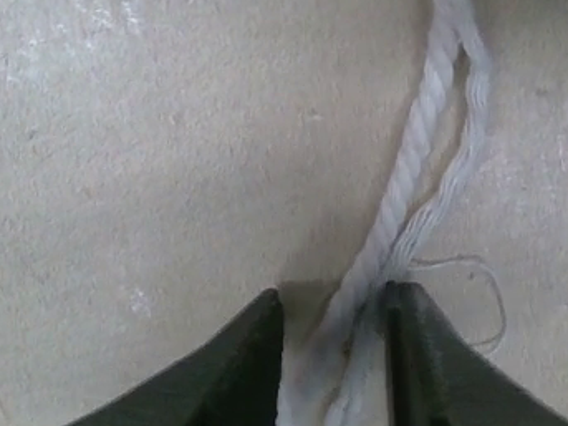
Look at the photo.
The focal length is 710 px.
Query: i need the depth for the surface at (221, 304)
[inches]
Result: 6
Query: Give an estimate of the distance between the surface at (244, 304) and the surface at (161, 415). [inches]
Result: 3
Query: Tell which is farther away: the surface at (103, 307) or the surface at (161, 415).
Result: surface at (103, 307)
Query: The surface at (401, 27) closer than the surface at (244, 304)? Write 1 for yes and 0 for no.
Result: 1
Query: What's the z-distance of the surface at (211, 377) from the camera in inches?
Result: 4
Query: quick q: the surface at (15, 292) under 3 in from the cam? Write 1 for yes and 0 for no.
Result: 0
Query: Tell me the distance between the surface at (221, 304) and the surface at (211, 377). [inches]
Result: 2
